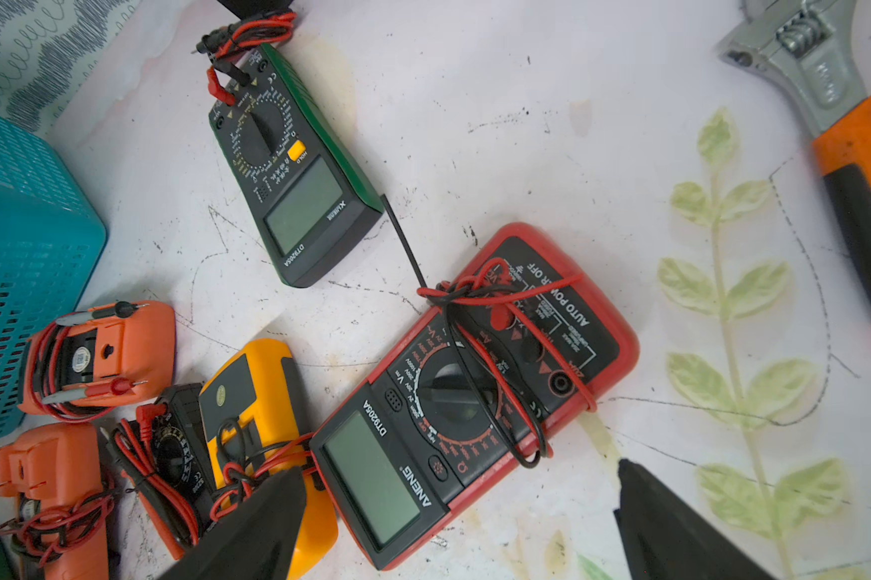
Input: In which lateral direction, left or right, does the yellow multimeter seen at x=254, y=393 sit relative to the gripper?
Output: left
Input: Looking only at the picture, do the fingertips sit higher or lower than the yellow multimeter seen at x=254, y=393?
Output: Lower
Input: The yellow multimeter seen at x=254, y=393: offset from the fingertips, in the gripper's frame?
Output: Left by 5.3 inches, down by 2.6 inches, forward by 4.2 inches
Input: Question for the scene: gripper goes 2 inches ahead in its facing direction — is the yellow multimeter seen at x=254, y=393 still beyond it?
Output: Yes
